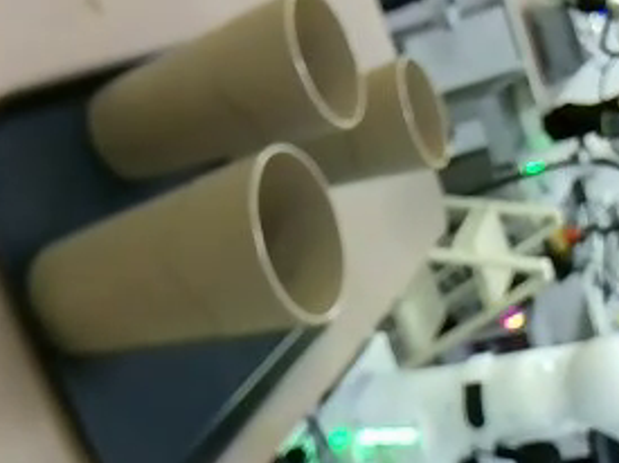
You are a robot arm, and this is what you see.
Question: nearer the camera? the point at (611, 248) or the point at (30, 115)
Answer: point at (30, 115)

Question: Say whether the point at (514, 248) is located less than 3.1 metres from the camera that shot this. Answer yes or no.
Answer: Yes.

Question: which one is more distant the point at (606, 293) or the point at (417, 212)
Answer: point at (606, 293)

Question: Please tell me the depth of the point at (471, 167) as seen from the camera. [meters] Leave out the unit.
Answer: 2.45

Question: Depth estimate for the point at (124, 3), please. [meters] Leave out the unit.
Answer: 0.57

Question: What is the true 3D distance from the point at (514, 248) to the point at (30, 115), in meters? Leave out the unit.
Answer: 1.93

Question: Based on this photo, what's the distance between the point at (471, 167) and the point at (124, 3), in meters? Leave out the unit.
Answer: 1.97

